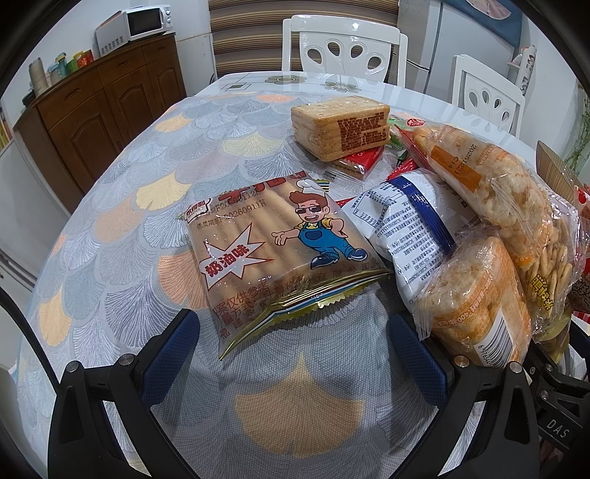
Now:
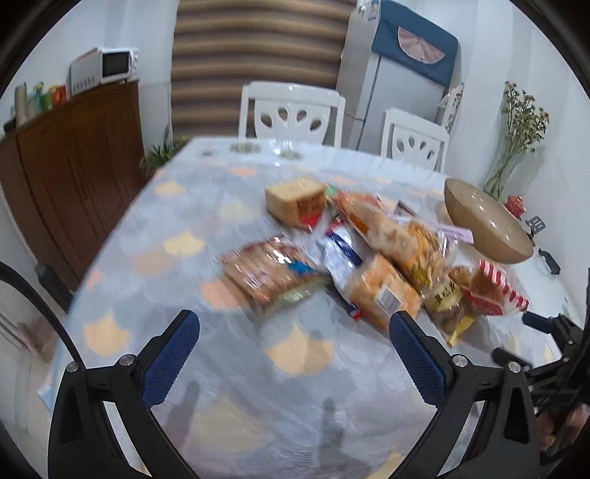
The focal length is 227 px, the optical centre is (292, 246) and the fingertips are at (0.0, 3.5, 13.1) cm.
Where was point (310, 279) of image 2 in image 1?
[347, 272]
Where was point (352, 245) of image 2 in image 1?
[437, 207]
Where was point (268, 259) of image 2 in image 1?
[266, 221]
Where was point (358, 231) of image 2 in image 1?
[453, 183]
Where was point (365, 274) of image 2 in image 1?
[473, 281]
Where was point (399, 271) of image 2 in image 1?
[514, 273]
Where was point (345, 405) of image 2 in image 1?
out of view
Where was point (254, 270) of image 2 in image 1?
[230, 243]
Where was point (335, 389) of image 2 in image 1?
out of view
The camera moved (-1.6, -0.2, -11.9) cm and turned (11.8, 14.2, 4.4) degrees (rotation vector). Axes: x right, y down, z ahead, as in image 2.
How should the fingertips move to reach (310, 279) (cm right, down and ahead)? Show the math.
Match in image 1: (347, 272)
Lens distortion: small
With the camera's turn undone = (347, 272) rotated by (-11.8, -14.2, -4.4) degrees = (294, 318)
Shift in y = 318 − 279 = 39 px
Pixels from centre = 318 − 246 = 72 px
Depth = (focal length × move down − pixels from centre × move ahead) / shift = (227 × (-0.2) − 72 × (-11.9)) / 39 = (-45.4 − (-856.8)) / 39 = 811.4 / 39 = 20.8 cm
Right of the camera = (x − centre x) × depth / focal length = (310 − 292) × 20.8 / 227 = 1.6 cm
Down from the camera = (y − centre y) × depth / focal length = (279 − 246) × 20.8 / 227 = 3.0 cm
Offset = (right, down, depth) − fingertips = (1.6, 3.0, 20.8) − (0.0, 3.5, 13.1) = (1.6, -0.5, 7.7) cm
Between the fingers? no
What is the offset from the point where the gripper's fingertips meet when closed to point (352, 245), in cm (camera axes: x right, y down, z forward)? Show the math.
Match in image 1: (437, 207)
Lens distortion: too large to triangulate
Depth ≈ 24.0 cm
Right of the camera ≈ 6.5 cm
Down from the camera ≈ -0.1 cm
Offset = (right, down, depth) − fingertips = (6.5, -0.1, 24.0) − (0.0, 3.5, 13.1) = (6.5, -3.6, 10.9) cm
Between the fingers? no
